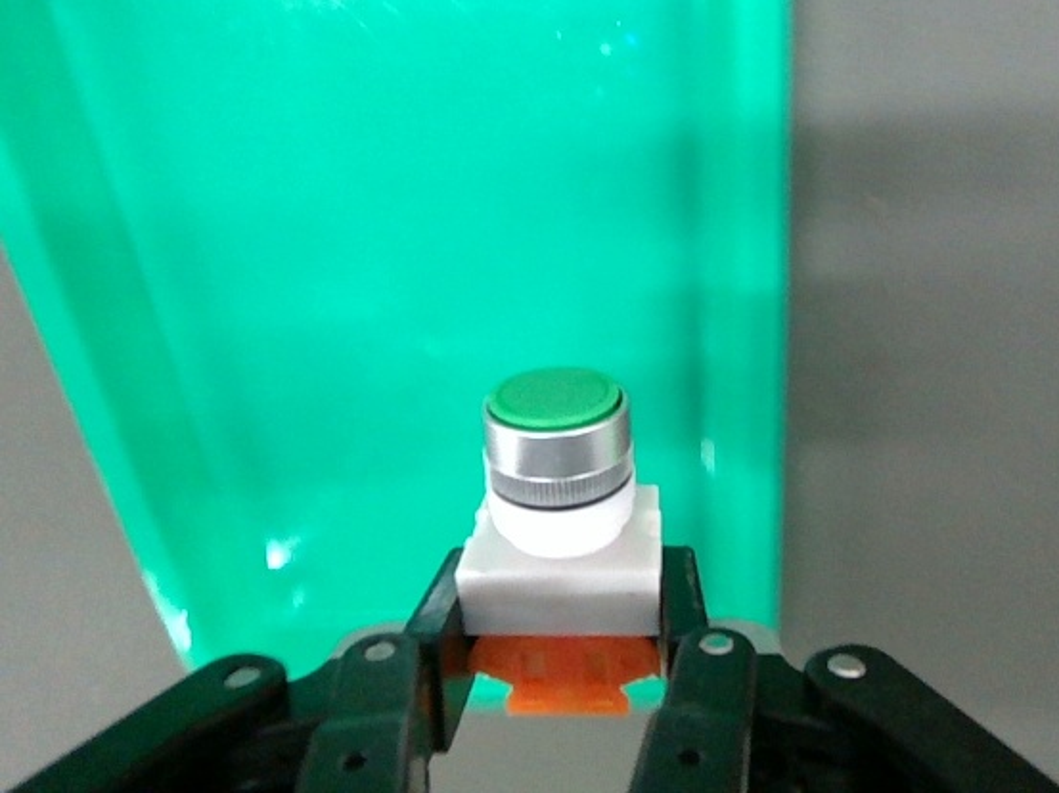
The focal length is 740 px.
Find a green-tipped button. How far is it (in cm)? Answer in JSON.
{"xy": [546, 399], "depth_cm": 13.9}
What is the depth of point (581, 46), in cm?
23.9
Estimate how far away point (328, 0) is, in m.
0.238
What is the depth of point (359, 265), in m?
0.274
